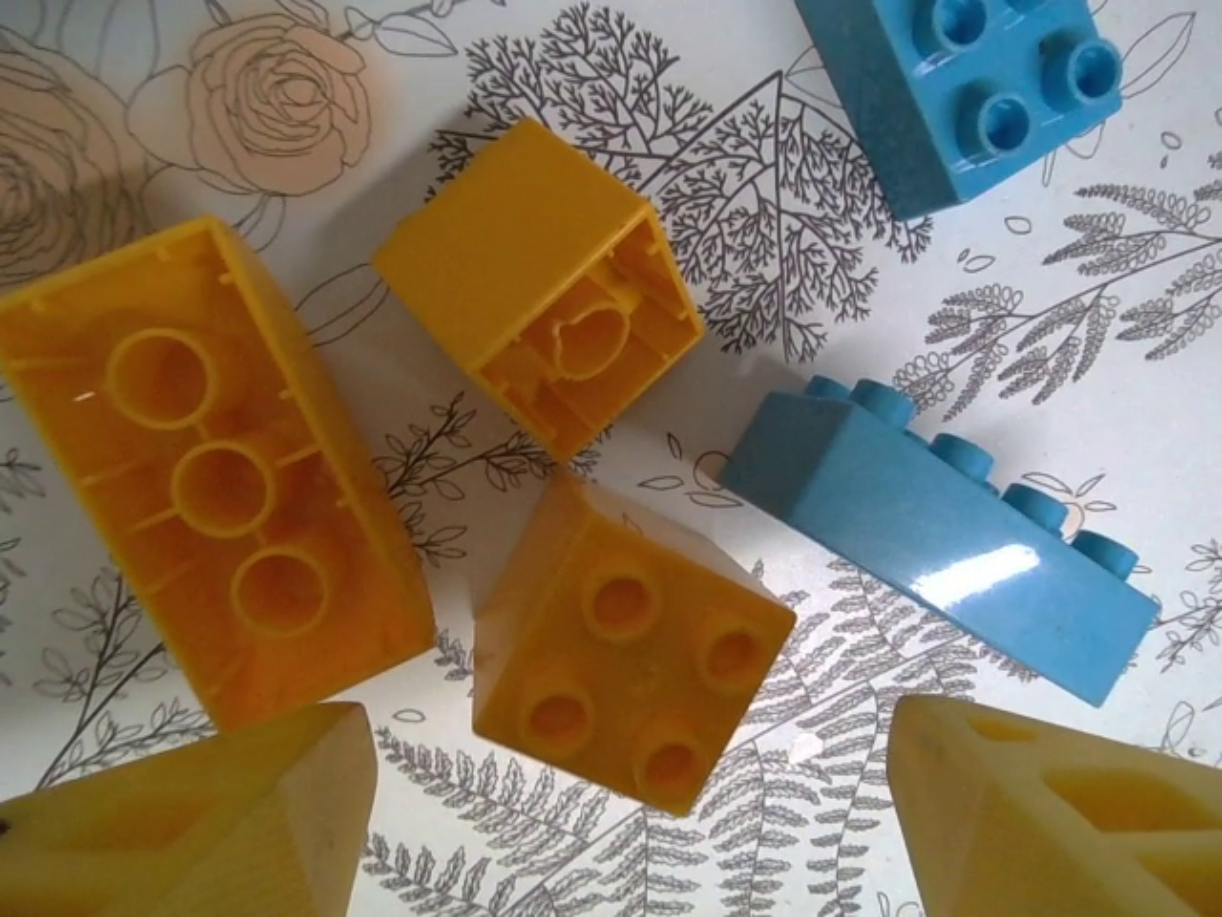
Which direction, right or left, must x grow across the image so that the square studded orange brick at (x=631, y=660) gets a larger x than the long blue brick at (x=946, y=535)? -> left
If the long orange brick at (x=220, y=478) were moved to the other side of the long blue brick at (x=946, y=535), which way would it travel in the picture, right or left? -> right
If a gripper meant to grasp the rightmost of the long orange brick at (x=220, y=478) or the hollow-side-up orange brick at (x=545, y=287) in the image slipped onto the other one, which did it end up grasping? -> the long orange brick
